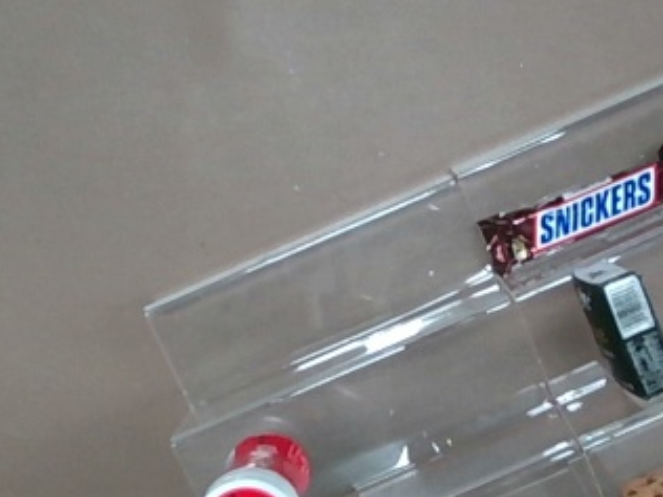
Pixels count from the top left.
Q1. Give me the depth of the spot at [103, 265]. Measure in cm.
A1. 59.7 centimetres

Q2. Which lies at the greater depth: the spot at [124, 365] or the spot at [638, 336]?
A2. the spot at [124, 365]

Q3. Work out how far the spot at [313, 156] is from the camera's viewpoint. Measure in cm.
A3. 58.2 centimetres

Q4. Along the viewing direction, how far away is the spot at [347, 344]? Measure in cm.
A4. 58.3 centimetres

